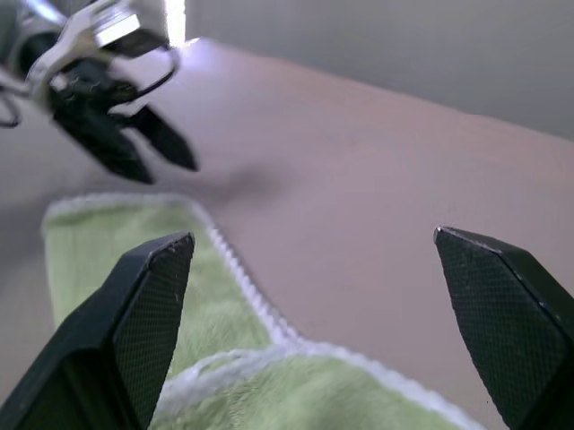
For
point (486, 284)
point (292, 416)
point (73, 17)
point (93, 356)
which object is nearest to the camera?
point (93, 356)

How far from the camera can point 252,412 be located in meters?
0.162

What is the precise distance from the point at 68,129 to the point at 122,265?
0.248 metres

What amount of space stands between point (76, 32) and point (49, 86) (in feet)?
0.145

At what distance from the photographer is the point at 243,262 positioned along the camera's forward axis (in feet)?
0.884

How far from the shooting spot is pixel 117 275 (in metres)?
0.070

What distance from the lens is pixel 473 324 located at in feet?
0.271

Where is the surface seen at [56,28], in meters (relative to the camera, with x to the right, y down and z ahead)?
(-0.178, -0.148, 0.277)

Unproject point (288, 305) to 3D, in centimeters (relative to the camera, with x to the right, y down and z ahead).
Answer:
(0.4, 6.1, 23.8)

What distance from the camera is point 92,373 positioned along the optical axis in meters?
0.056

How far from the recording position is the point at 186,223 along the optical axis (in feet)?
0.989

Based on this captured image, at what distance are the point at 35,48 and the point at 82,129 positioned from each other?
0.076m

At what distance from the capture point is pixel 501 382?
72mm

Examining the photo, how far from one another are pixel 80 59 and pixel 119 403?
0.268 meters

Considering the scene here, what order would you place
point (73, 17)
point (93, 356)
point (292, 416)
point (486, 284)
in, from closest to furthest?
1. point (93, 356)
2. point (486, 284)
3. point (292, 416)
4. point (73, 17)

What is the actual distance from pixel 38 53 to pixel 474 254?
33.1 cm

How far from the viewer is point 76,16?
0.247 m

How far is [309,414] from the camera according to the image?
162 millimetres

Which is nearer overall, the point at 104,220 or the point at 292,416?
the point at 292,416

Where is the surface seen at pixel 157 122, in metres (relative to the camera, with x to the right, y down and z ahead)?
(-0.106, -0.079, 0.302)

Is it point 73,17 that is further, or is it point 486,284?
point 73,17

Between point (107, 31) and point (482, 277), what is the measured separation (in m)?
0.274

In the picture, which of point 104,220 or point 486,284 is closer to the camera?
point 486,284
